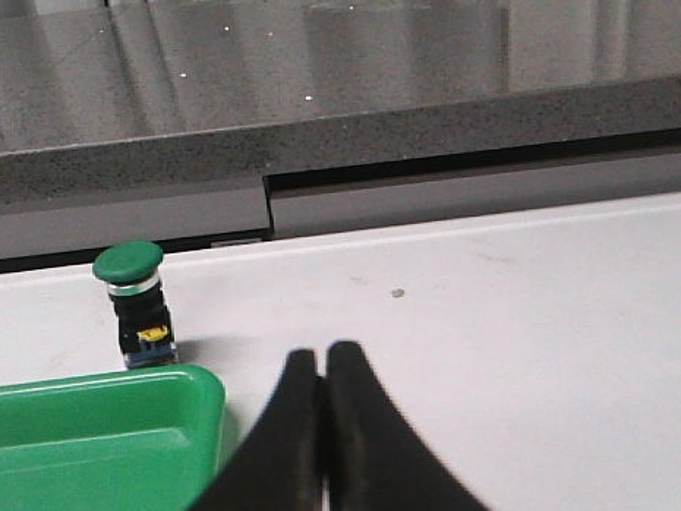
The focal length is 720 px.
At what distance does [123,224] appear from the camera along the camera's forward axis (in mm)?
554

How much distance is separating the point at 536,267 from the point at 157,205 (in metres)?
0.280

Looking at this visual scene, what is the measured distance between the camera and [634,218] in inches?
21.02

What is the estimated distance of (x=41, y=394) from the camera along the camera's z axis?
385 mm

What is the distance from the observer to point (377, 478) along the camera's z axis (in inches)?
3.07

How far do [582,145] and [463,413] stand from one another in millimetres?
264

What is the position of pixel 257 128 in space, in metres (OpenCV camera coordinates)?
(-0.059, -0.090, 0.505)

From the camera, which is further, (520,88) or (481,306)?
(520,88)

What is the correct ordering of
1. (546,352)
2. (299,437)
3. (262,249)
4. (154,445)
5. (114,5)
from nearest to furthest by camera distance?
(299,437) → (154,445) → (546,352) → (262,249) → (114,5)

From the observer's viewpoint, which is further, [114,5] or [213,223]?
[114,5]

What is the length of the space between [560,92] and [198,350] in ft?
0.989

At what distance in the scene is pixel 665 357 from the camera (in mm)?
400

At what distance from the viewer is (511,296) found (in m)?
0.465

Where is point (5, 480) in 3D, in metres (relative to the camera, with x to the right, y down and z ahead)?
(-0.168, 0.113, 0.369)

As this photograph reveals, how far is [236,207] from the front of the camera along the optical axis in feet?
1.813

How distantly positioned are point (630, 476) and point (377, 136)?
0.274 meters

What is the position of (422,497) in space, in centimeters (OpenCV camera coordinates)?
(0.8, 2.4, 7.4)

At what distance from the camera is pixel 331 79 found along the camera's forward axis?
0.589 meters

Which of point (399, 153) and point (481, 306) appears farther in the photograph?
point (399, 153)

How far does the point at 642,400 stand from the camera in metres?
0.375

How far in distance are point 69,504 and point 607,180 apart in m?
0.429

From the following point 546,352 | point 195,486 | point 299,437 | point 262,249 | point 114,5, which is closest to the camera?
point 299,437

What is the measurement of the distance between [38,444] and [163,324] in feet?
0.287
